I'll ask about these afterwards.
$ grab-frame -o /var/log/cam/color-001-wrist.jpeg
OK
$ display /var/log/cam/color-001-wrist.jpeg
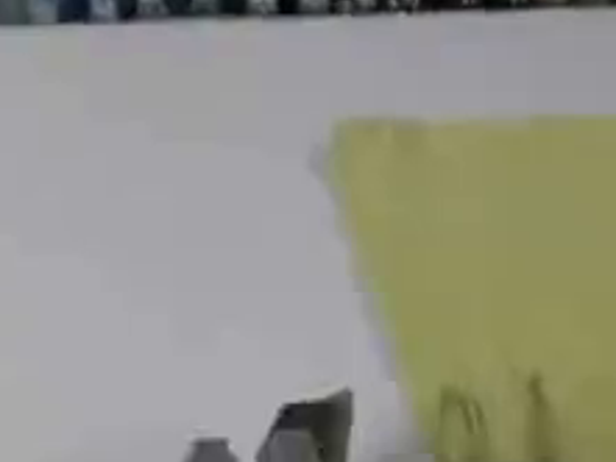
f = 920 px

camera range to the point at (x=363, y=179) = 0.41 metres
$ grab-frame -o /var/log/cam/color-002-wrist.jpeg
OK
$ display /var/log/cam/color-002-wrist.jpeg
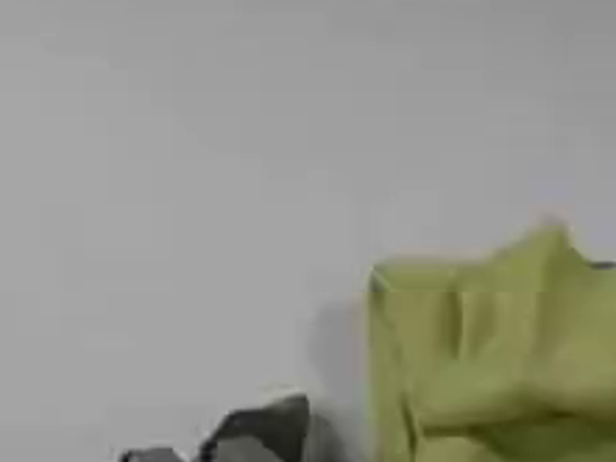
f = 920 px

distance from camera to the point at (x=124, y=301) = 0.28 metres
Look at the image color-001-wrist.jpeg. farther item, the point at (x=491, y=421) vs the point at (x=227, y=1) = the point at (x=227, y=1)
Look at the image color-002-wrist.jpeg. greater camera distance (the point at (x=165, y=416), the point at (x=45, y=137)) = the point at (x=45, y=137)
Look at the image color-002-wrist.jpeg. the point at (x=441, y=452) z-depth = 0.22 metres
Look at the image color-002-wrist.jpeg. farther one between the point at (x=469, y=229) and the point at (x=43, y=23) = the point at (x=43, y=23)
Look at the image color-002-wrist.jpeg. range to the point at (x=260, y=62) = 0.43 metres
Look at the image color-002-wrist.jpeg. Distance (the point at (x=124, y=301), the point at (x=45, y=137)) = 0.11 metres
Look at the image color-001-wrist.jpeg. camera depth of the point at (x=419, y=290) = 0.34 metres
